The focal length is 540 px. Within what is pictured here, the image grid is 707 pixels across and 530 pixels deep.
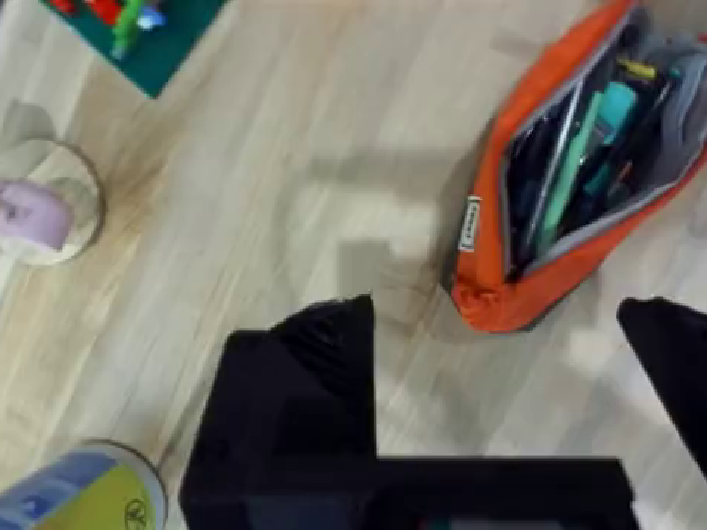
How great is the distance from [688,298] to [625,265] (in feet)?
0.166

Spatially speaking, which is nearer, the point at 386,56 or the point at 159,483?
the point at 386,56

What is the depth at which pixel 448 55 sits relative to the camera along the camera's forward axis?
1.280ft

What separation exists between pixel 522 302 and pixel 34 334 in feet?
1.293

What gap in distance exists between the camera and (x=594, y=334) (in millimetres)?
390

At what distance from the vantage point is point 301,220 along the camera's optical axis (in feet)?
1.370

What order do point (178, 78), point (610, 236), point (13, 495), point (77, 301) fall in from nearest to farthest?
point (610, 236) → point (13, 495) → point (178, 78) → point (77, 301)

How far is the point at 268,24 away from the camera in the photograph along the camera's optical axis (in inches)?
16.08

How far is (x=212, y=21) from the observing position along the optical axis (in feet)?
1.358

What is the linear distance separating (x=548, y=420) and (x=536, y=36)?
282mm

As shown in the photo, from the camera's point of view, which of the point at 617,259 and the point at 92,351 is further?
the point at 92,351

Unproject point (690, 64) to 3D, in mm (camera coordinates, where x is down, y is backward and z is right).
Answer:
(-123, -322, 207)

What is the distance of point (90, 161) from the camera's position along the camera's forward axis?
0.440 m

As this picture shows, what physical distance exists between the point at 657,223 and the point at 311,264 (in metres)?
0.257

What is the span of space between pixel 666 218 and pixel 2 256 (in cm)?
52.3

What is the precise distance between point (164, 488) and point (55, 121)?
1.020ft

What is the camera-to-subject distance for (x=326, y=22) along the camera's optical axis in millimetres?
402

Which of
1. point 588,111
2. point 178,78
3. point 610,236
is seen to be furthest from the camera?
point 178,78

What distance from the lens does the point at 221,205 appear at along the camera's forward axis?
1.398 ft

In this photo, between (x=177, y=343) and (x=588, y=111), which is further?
(x=177, y=343)

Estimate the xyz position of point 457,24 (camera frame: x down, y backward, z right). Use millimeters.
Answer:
(-174, -387, 75)

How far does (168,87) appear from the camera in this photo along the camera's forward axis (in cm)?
42.5

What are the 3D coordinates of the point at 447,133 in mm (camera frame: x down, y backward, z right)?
(-97, -395, 70)
